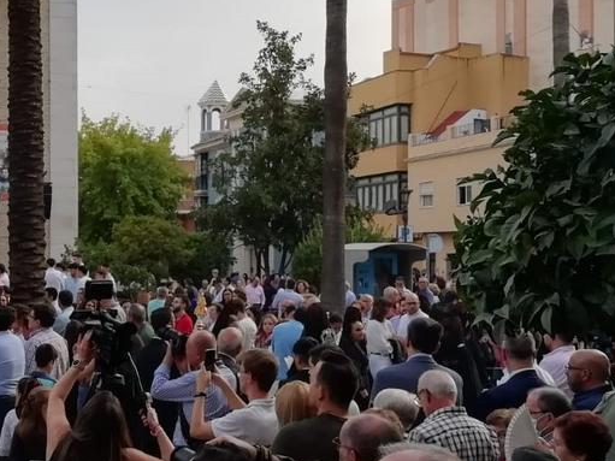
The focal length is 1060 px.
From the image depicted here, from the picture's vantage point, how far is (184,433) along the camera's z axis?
8453 mm

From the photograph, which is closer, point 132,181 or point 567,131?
point 567,131

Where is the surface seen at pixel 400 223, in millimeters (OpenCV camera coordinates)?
(3739, -288, 44473)

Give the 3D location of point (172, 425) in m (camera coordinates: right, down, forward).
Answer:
(-1.14, 1.65, 8.85)

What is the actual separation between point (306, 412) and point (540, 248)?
148 cm

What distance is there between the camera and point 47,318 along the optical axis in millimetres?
9704

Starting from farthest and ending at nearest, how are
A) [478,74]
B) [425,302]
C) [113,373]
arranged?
1. [478,74]
2. [425,302]
3. [113,373]

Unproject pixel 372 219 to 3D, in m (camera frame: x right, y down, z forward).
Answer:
(2.55, -0.43, 43.33)

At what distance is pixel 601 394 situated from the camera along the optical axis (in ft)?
22.7

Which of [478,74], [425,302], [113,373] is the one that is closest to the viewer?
[113,373]

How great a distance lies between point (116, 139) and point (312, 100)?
965 inches

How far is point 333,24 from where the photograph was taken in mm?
14936

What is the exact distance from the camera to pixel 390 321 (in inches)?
508

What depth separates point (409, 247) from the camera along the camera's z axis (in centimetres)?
3126

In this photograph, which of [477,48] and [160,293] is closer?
[160,293]

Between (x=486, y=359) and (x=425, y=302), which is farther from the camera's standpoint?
(x=425, y=302)

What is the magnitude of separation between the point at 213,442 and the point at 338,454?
1430 mm

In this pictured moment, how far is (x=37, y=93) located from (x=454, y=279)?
7.04m

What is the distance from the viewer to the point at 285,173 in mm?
31228

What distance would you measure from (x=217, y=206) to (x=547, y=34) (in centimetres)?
1897

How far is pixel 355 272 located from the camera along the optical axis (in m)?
31.3

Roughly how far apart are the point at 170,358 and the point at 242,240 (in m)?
25.2

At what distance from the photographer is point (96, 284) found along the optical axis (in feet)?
17.6
